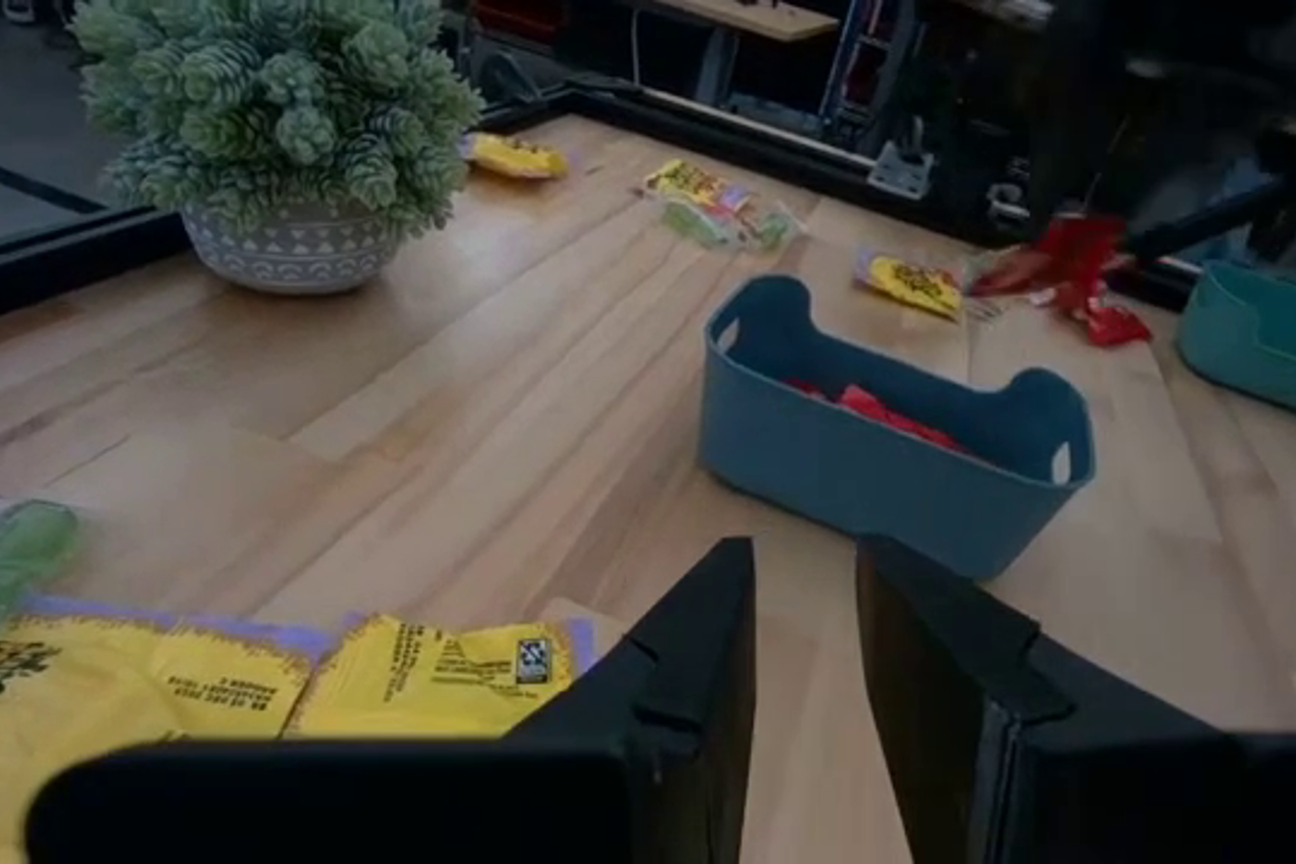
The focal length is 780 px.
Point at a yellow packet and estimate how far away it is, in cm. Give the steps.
Position in the image: (922, 286)
Edge pixels: (858, 265), (961, 299)
Size in the image = sqrt((961 - 858)^2 + (299 - 265)^2) = 108 px
Actual size: about 7.6 cm
Distance = focal length * actual size / size in the image = 780 * 7.6 / 108 = 54.9 cm
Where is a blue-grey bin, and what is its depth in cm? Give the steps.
Position in the image: (795, 447)
Edge pixels: (706, 364), (1067, 496)
Size in the image = sqrt((1067 - 706)^2 + (496 - 364)^2) = 384 px
Actual size: about 14.0 cm
Distance = focal length * actual size / size in the image = 780 * 14.0 / 384 = 28.4 cm
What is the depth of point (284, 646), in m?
0.208
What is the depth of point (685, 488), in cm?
31.4
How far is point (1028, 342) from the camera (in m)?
0.529
